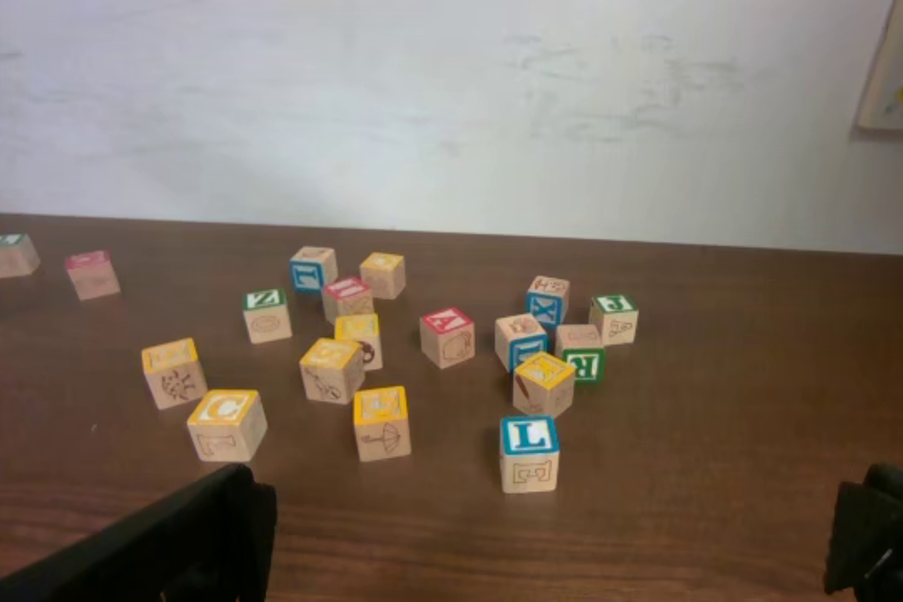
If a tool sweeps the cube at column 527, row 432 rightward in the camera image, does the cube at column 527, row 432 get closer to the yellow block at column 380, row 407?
No.
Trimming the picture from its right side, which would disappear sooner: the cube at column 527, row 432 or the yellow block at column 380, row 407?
The cube.
